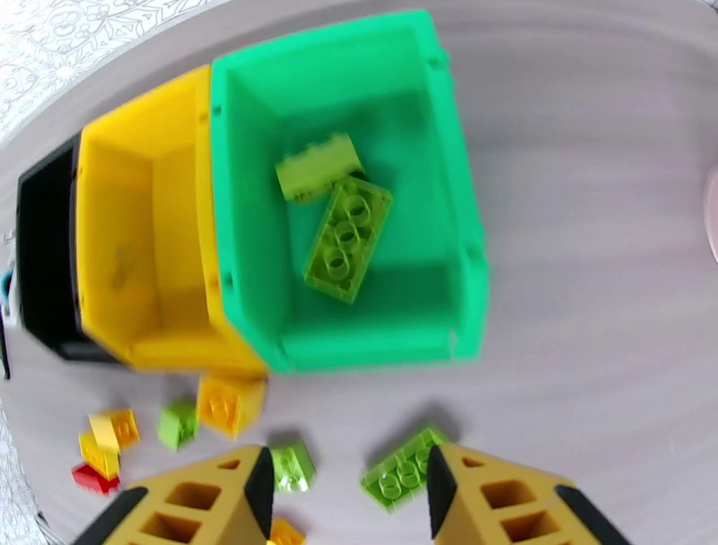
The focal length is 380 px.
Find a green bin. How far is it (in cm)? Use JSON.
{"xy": [370, 78], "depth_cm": 20.0}
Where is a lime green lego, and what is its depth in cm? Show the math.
Location: (357, 209)
Opposite edges: (326, 292), (367, 183)
Span in pixels = √((367 − 326)² + (292 − 183)²) = 116 px
Physical span ≈ 6.4 cm
Depth = focal length × physical span ÷ span in pixels = 380 × 6.4 ÷ 116 = 21.0 cm
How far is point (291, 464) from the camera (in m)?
0.23
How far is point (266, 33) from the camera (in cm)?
25.1
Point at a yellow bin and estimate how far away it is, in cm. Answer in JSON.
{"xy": [148, 275], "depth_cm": 25.5}
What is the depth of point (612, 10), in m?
0.19
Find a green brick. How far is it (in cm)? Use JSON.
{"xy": [178, 419], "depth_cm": 23.9}
